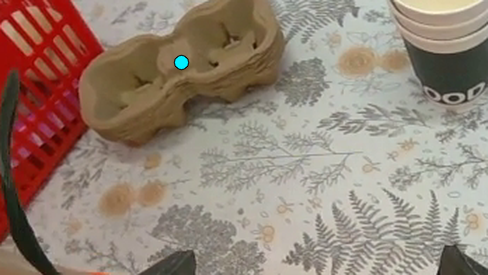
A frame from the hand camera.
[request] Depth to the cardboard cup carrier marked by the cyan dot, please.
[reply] 54.4 cm
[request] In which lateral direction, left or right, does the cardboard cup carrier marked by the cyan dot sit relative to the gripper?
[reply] left
